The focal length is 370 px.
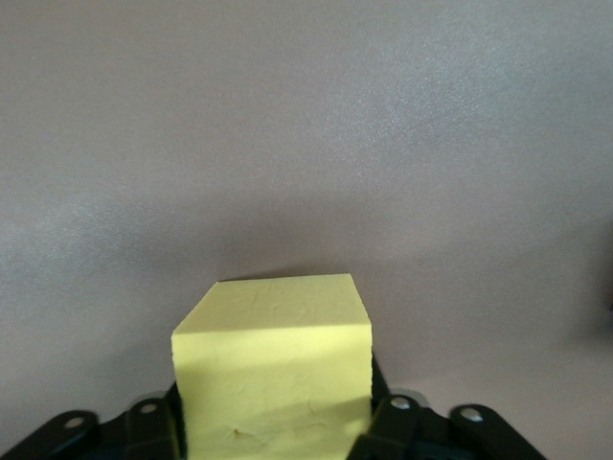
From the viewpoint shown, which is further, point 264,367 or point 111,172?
point 111,172

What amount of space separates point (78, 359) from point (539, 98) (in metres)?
0.243

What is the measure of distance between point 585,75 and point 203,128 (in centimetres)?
16.7

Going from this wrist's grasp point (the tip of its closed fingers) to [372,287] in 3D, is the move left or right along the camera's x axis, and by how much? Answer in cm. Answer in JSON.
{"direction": "right", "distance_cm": 4.0}

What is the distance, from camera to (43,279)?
169 millimetres

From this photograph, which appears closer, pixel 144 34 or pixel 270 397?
pixel 270 397

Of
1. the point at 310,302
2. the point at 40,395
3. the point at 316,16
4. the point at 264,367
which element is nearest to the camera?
the point at 264,367

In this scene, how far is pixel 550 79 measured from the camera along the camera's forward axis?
0.522ft

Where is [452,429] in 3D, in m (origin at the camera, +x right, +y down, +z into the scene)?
(0.040, 0.056, 0.103)

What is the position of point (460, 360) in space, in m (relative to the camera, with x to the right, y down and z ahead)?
(0.073, 0.062, 0.177)

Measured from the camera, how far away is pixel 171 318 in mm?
172

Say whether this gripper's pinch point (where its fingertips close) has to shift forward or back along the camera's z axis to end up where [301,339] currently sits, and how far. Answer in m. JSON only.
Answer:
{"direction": "back", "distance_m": 0.052}

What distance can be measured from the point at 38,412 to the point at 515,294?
0.236 meters

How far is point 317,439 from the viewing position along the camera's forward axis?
117 mm

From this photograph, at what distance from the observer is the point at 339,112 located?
0.160m

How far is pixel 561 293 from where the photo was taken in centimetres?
17.3

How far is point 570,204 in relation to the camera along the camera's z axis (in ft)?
0.548

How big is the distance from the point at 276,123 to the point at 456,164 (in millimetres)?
82

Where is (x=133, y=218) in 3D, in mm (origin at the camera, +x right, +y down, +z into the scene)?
(-79, -6, 166)

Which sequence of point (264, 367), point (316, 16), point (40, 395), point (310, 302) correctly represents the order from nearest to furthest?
point (264, 367)
point (310, 302)
point (316, 16)
point (40, 395)

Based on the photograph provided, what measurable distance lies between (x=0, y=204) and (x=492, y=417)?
20.9 centimetres

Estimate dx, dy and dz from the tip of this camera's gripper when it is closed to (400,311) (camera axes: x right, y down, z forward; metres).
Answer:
(0.054, -0.022, 0.009)

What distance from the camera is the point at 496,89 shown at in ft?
0.524

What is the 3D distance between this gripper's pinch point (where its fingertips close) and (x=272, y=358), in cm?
5.5

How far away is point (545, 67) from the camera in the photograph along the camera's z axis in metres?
0.159
